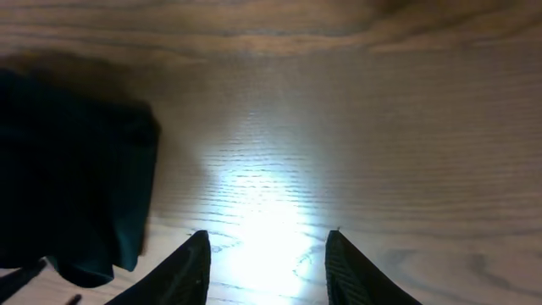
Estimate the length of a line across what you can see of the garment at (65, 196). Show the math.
True size ~ 15.7 cm
Edge pixels: (55, 267), (80, 97)
Size in the image = sqrt((80 - 55)**2 + (267 - 97)**2) = 172 px
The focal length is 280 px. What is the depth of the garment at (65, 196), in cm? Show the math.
Distance = focal length * true size / size in the image = 280 * 15.7 / 172 = 25.6 cm
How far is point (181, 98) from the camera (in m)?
0.262
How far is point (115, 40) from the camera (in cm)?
26.0
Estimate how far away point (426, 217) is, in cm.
24.7
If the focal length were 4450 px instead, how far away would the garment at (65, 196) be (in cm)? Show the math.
Distance = focal length * true size / size in the image = 4450 * 15.7 / 172 = 406.2 cm
